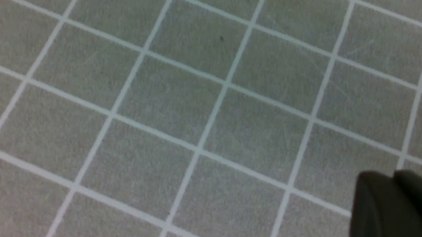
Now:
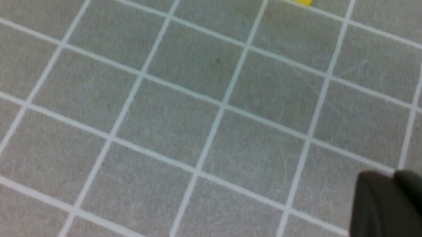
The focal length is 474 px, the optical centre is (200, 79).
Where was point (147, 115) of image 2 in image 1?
[149, 92]
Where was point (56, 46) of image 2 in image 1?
[56, 21]
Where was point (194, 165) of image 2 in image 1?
[195, 143]
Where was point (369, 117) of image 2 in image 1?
[374, 98]
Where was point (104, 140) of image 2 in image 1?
[105, 117]
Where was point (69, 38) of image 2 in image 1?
[70, 13]
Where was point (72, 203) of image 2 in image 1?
[72, 179]
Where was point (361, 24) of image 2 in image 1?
[369, 4]
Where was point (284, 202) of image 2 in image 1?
[286, 182]
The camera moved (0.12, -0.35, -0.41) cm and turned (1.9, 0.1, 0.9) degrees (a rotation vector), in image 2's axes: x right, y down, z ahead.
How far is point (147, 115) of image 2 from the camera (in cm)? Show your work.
In image 1: (149, 92)
Lens distortion: small
Without the rotation = (149, 92) rotated by (-1.9, -0.1, -0.9) degrees = (148, 109)
Shift in y = 109 - 115 = -6 px, too small to triangulate
Depth ≈ 25.3 cm
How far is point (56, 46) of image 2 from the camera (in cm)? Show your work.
In image 1: (56, 21)
Lens distortion: small
Without the rotation = (56, 21) rotated by (-1.9, -0.1, -0.9) degrees = (55, 39)
Shift in y = 39 - 46 = -7 px, too small to triangulate
Depth ≈ 26.7 cm
